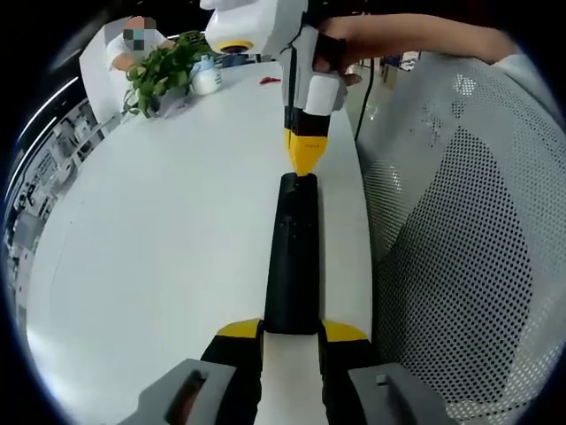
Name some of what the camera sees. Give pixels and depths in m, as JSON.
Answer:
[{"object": "remote", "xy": [292, 257], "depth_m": 0.127}, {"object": "white table", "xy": [159, 238], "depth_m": 0.168}]

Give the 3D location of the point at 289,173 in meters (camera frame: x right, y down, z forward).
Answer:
(-0.003, -0.053, 0.183)

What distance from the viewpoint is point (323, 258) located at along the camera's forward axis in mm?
153

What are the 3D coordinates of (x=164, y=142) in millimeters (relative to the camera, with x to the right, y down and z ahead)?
(-271, -177, 296)

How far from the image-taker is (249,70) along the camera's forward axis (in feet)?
2.286

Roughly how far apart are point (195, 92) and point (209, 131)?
1.242 feet

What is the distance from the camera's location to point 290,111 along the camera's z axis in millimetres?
137

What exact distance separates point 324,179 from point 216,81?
1.888 ft

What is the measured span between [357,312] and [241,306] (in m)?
0.090

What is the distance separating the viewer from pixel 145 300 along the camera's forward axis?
13.0cm

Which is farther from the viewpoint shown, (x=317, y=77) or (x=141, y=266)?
(x=141, y=266)

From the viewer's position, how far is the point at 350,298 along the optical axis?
5.21 inches

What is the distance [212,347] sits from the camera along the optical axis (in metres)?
0.066

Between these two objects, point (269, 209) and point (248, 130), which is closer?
point (269, 209)

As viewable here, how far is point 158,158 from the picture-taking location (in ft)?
0.855

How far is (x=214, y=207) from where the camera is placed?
7.39 inches

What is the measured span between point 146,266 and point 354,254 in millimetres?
209

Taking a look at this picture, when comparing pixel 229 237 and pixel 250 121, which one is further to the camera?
pixel 250 121
